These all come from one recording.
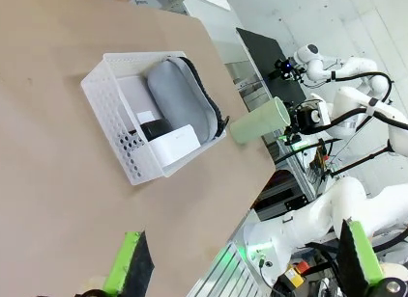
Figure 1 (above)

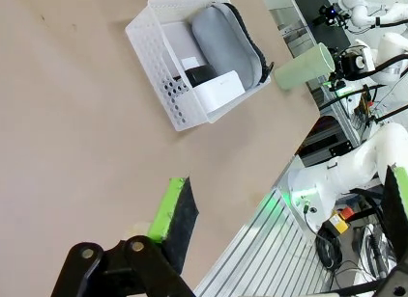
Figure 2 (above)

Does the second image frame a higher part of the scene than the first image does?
no

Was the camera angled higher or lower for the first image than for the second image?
higher

